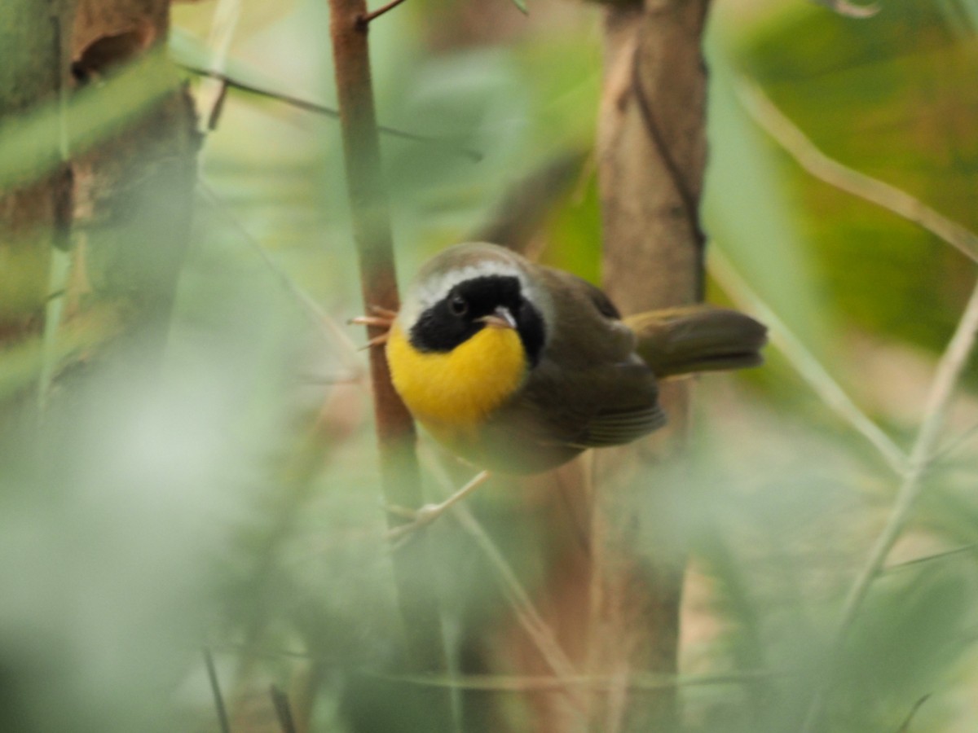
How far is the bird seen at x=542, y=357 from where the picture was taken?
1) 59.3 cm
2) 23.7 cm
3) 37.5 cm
3
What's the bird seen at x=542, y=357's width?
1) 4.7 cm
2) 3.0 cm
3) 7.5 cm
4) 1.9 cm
1
